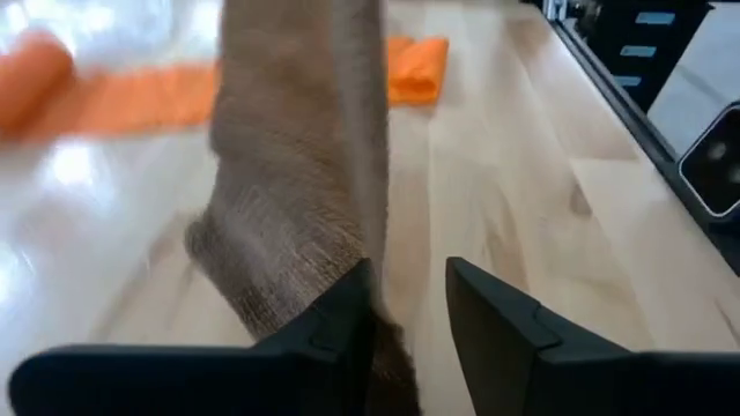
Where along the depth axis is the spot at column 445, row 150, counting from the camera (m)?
About 0.243 metres from the camera.
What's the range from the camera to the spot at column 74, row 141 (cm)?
24.6 centimetres from the camera.
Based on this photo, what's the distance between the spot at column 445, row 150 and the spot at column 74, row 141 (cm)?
approx 24.5 centimetres
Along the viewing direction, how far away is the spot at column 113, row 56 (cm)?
Its depth is about 34.4 centimetres.
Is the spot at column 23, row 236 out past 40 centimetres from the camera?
no
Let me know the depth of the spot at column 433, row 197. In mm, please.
About 211 millimetres from the camera.
